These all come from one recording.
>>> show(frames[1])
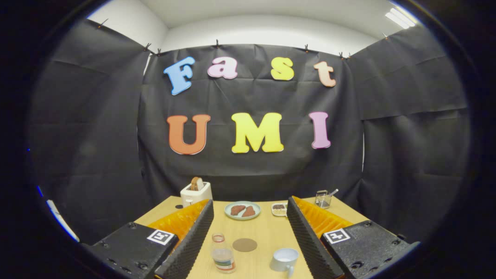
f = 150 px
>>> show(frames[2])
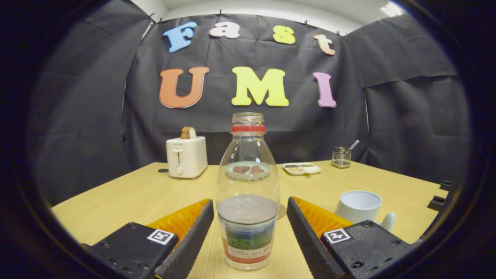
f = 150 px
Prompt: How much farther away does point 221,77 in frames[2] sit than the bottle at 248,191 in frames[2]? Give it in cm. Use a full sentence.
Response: Along the optical axis, point 221,77 in frames[2] lies beyond the bottle at 248,191 in frames[2] by 70.3 centimeters.

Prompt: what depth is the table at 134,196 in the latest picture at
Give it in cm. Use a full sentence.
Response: By my estimate, the table at 134,196 in the latest picture is 29.9 centimeters from the camera.

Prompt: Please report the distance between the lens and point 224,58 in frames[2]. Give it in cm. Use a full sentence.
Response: In camera coordinates, point 224,58 in frames[2] has a depth of 82.9 centimeters.

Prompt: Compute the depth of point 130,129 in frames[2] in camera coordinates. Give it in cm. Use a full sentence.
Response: Seen from the camera, point 130,129 in frames[2] lies at a depth of 73.6 centimeters.

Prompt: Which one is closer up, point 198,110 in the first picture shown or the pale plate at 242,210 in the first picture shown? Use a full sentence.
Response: Looking at point 198,110 in the first picture shown and the pale plate at 242,210 in the first picture shown, the camera sits closer to the pale plate at 242,210 in the first picture shown.

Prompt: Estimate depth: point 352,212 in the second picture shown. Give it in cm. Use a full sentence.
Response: Point 352,212 in the second picture shown appears at a camera distance of 14.4 centimeters.

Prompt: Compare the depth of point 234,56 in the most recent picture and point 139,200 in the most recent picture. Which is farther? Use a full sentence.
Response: Ranking point 234,56 in the most recent picture and point 139,200 in the most recent picture by depth, the farther comes out as point 234,56 in the most recent picture.

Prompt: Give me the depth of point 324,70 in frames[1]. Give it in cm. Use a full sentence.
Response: From where the picture was taken, point 324,70 in frames[1] is about 105.5 centimeters away.

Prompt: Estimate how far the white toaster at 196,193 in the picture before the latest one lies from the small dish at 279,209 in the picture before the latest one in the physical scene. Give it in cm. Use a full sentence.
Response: The estimated distance from the white toaster at 196,193 in the picture before the latest one to the small dish at 279,209 in the picture before the latest one is 43.4 centimeters.

